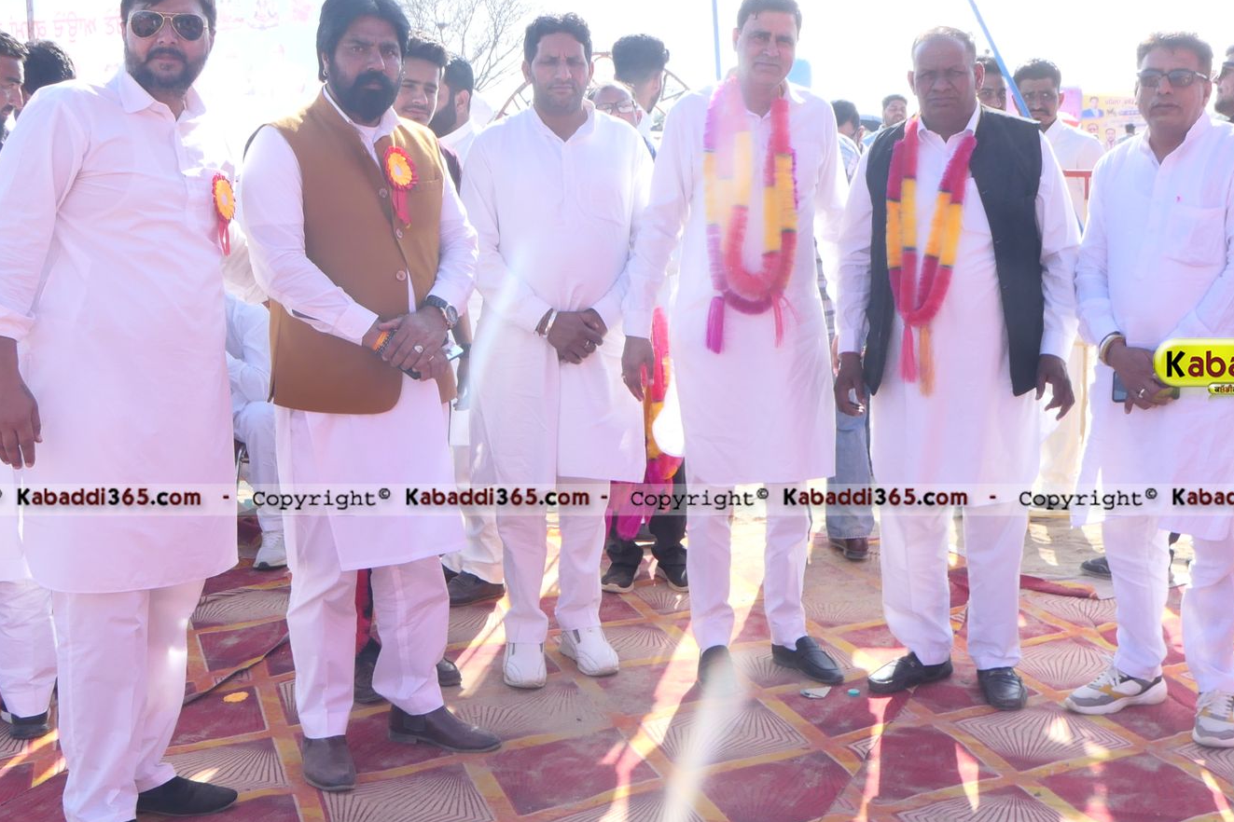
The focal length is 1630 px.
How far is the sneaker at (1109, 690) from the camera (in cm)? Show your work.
Edges: (1063, 703), (1166, 682)
Physical size across the line of sight ≈ 27.0 cm
Size in pixels = √((1166 - 1063)² + (703 - 682)²) = 105 px
Depth = focal length × physical size / size in pixels = 1630 × 27.0 / 105 = 419.1 cm
